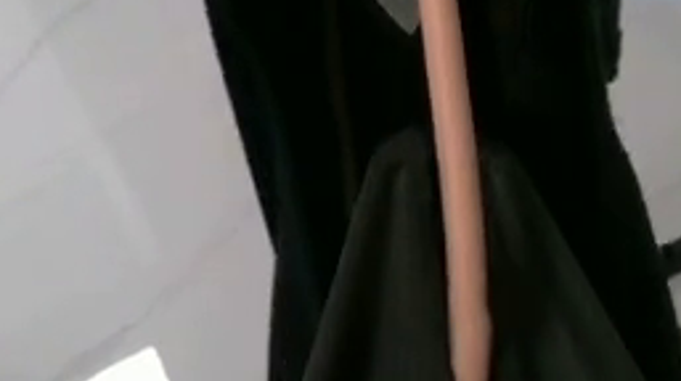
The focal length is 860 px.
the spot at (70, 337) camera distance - 1.43 m
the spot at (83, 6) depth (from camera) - 2.07 m
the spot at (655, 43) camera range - 1.58 m
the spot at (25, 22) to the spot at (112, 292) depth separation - 0.62 m
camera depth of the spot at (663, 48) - 1.57 m
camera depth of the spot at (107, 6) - 2.04 m
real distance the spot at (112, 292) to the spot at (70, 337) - 0.10 m
